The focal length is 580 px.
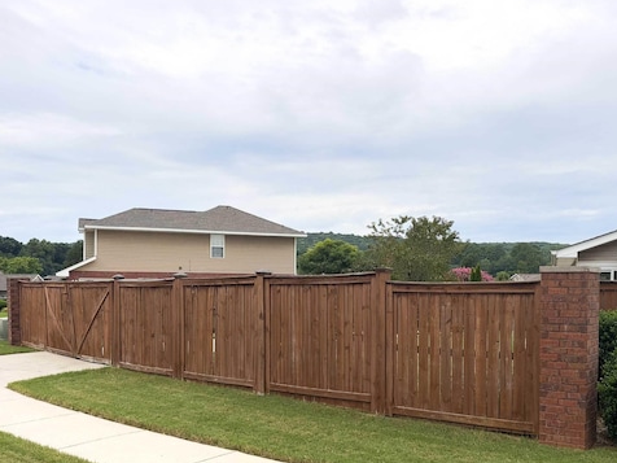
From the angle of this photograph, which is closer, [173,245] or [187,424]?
[187,424]

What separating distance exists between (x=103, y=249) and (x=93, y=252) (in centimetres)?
109

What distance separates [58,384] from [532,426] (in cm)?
774

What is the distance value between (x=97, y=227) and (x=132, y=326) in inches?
885

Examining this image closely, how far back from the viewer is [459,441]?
234 inches

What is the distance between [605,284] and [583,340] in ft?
8.60

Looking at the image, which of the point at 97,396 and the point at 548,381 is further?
the point at 97,396

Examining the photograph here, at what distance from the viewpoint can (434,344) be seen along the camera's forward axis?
6763 mm

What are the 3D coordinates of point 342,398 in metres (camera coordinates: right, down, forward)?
(0.45, 2.20, 7.55)

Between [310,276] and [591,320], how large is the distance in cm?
379

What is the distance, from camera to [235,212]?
124 ft

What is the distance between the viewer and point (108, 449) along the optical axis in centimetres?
610

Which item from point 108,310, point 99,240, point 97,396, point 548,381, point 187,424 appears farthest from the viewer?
point 99,240

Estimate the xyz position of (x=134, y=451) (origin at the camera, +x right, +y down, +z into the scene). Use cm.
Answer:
(-179, 227, 600)

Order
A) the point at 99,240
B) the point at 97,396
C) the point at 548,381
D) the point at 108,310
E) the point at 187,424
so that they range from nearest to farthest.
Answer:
the point at 548,381, the point at 187,424, the point at 97,396, the point at 108,310, the point at 99,240

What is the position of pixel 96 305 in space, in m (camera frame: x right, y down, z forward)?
(-4.64, 1.62, 12.85)

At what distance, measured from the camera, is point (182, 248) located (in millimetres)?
34763

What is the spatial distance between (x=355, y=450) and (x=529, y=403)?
6.31 ft

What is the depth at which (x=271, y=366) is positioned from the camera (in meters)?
8.50

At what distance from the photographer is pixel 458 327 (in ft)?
21.6

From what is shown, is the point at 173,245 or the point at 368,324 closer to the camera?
the point at 368,324

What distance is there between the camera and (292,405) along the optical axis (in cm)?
778

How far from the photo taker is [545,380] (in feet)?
19.0
